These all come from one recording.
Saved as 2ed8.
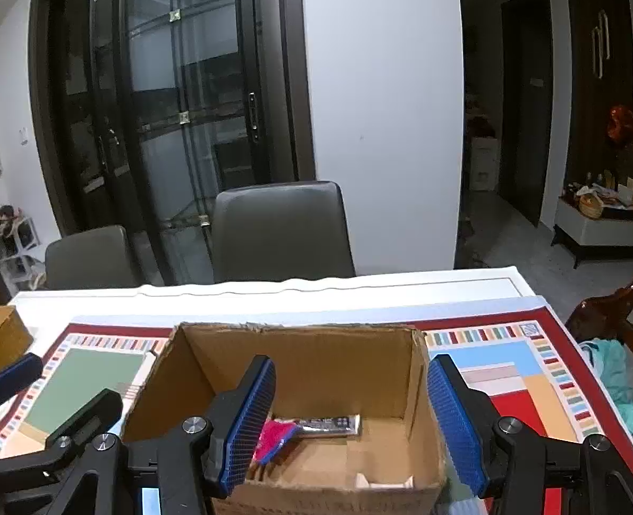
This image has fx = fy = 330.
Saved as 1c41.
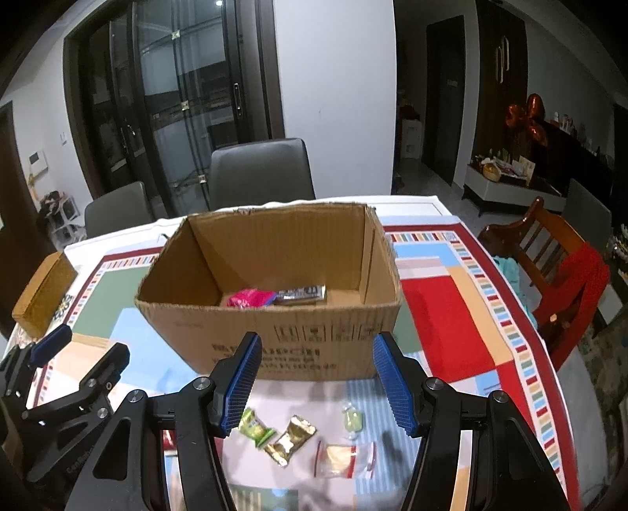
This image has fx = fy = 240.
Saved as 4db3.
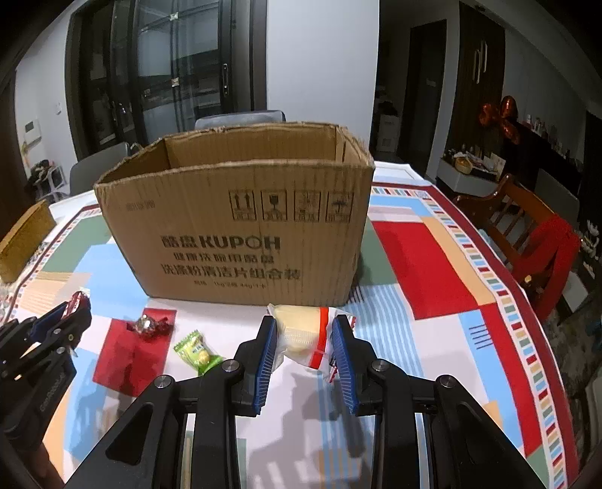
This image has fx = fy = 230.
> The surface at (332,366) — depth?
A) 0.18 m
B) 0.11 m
B
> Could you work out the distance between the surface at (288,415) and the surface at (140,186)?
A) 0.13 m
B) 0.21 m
B
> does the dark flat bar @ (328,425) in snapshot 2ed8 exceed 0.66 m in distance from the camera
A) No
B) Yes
A
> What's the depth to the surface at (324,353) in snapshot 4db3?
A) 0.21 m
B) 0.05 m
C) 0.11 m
C
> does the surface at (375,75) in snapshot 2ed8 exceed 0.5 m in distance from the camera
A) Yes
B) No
A
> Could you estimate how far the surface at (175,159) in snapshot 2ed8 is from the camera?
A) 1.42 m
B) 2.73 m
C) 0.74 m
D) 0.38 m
A
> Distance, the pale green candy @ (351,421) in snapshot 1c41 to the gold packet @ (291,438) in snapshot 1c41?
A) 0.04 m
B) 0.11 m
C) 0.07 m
C
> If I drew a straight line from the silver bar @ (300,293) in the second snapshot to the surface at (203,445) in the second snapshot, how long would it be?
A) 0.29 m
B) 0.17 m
A
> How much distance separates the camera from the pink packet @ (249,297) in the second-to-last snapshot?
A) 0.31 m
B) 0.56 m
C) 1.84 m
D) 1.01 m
A
